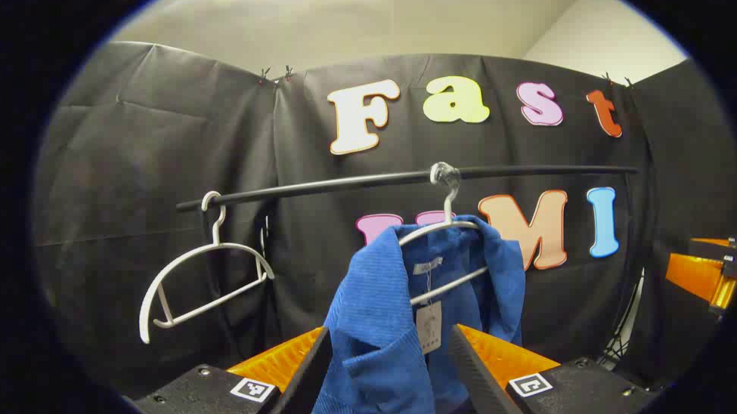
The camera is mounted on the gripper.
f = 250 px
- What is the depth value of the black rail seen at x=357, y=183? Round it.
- About 0.30 m.
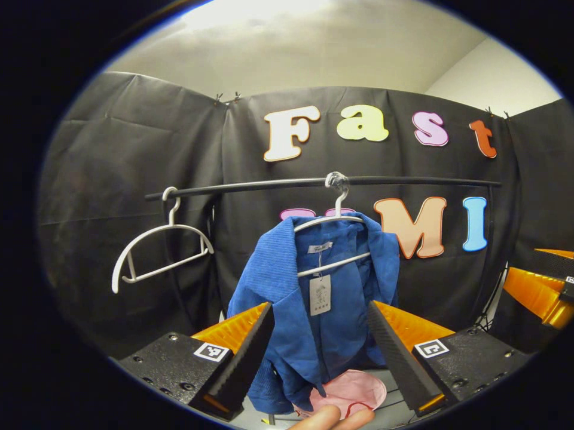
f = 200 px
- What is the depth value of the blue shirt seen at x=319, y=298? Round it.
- About 0.31 m.
